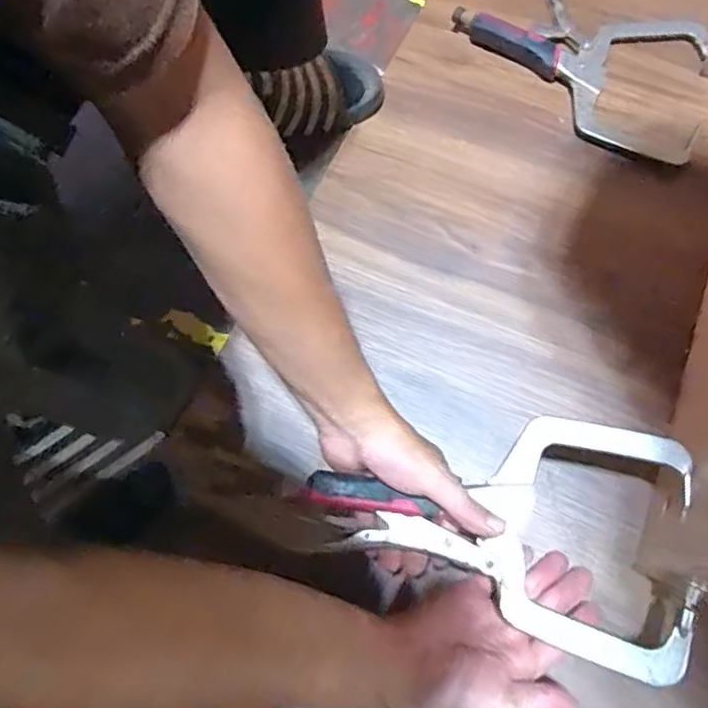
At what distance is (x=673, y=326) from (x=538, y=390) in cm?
14.2

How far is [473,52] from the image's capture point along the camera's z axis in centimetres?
68.8

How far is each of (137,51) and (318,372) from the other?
21.2cm

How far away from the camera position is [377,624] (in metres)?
0.43

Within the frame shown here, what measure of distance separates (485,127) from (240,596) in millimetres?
520

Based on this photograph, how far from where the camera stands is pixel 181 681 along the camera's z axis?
36.7cm

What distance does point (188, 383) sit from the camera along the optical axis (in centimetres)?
60.4

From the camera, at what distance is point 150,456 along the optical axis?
555 millimetres

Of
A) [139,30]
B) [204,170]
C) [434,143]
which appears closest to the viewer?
[139,30]

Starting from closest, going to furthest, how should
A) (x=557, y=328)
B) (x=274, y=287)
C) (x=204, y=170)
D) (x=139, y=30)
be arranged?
(x=139, y=30), (x=204, y=170), (x=274, y=287), (x=557, y=328)

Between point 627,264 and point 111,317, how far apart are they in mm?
516

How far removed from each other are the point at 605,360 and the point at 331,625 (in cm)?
33.3

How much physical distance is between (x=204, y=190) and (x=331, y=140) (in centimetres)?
36.8

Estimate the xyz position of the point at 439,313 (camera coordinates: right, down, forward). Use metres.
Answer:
(0.085, -0.041, 0.589)

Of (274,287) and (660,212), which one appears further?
(660,212)

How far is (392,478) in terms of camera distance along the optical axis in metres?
0.43

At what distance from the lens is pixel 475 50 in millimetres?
689

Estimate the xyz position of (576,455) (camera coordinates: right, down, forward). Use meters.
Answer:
(0.200, 0.089, 0.542)

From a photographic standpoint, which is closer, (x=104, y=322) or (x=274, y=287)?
(x=274, y=287)

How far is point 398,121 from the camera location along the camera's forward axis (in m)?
0.66

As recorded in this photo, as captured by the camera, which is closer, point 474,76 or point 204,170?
point 204,170

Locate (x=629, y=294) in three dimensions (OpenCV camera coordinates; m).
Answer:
(0.267, -0.058, 0.572)

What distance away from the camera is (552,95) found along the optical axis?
651 millimetres
